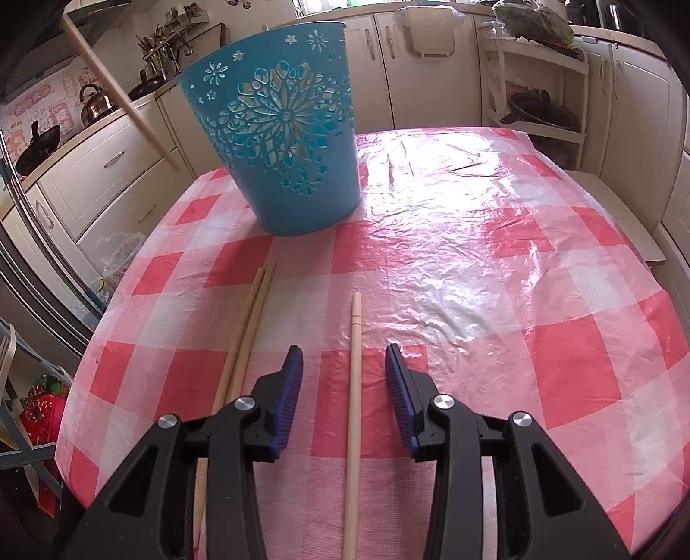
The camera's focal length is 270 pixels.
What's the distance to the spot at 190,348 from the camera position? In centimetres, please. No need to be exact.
16 centimetres.
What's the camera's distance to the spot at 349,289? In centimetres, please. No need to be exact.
17 centimetres.
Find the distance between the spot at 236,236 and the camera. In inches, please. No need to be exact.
9 inches.
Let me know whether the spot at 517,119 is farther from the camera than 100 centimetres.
No.
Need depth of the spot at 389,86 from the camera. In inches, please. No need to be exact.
31 inches.
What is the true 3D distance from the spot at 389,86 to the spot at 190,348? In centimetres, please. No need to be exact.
108 centimetres.
